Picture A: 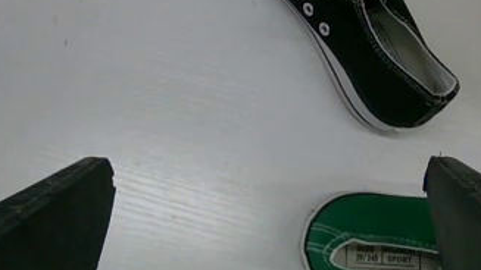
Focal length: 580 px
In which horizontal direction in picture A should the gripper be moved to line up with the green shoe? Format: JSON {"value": "right"}
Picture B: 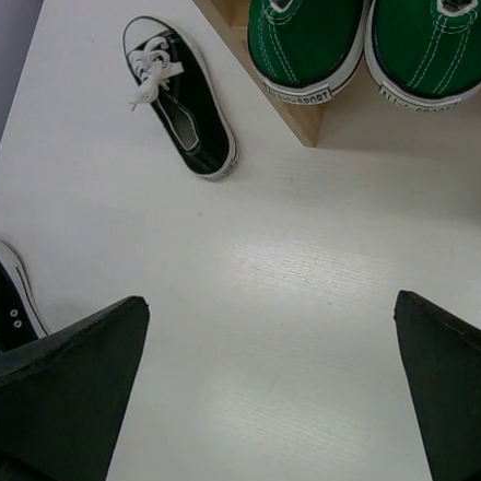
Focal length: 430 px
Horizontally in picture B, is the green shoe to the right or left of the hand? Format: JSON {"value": "right"}
